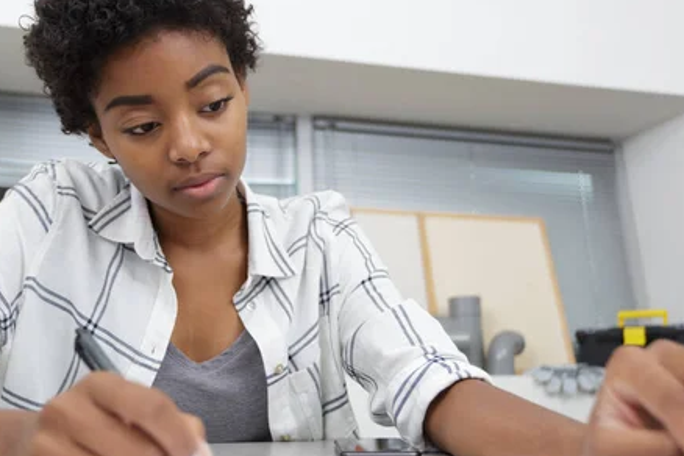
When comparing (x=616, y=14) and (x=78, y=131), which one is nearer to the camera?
(x=78, y=131)

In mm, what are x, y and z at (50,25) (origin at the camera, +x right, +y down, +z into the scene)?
(-369, -256, 863)

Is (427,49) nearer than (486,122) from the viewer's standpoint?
Yes

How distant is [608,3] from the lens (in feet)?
6.93

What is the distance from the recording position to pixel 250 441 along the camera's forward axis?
2.89 feet

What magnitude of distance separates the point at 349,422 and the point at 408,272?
1077 mm

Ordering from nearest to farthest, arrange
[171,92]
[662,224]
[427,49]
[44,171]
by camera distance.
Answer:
1. [171,92]
2. [44,171]
3. [427,49]
4. [662,224]

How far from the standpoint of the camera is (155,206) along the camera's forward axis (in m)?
0.95

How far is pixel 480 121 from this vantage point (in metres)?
2.26

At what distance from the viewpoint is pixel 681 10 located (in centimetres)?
217

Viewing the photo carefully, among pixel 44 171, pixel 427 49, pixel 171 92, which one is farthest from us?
pixel 427 49

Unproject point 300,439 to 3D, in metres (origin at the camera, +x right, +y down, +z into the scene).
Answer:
(-0.06, 0.28, 0.90)

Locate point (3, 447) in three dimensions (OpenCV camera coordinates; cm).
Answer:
(-23, 15, 44)

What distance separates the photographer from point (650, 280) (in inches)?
90.3

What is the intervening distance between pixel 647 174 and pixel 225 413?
6.35 feet

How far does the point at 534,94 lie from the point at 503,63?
174 millimetres

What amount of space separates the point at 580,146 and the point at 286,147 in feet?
3.41

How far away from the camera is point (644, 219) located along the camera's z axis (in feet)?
7.65

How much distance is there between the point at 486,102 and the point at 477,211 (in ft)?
1.16

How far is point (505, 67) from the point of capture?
1955 millimetres

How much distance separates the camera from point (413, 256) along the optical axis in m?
2.06

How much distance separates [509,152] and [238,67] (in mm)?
1552

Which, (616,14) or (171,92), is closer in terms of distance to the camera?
(171,92)
